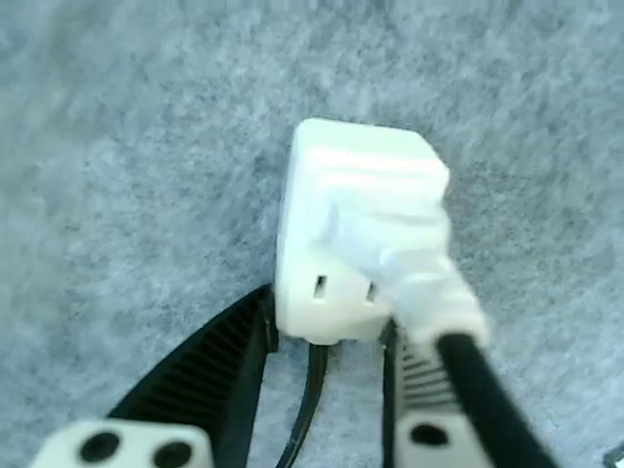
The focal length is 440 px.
Distance to pixel x=98, y=409 exceeds distance to the outlet block seen at x=322, y=195 by how much? Use mm. A rough figure will do. Along the optical axis, pixel x=98, y=409 is offset behind the outlet block seen at x=322, y=195 by 44 millimetres.
What depth would a depth sensor at the camera report for pixel x=52, y=222? Use mm. A rough figure will do. The camera sees pixel x=52, y=222 at a depth of 94 millimetres.
What depth does the camera see pixel x=321, y=374 at? Use mm. A rough figure will do. The distance between the camera and pixel x=321, y=374 comes out to 126 millimetres.
Is the gap between the camera and pixel x=311, y=365 smaller than 83 millimetres? True or false? false
Camera-to-pixel x=18, y=438 range? Use mm. A rough figure will do. Pixel x=18, y=438 lies at roughly 126 millimetres from the camera.
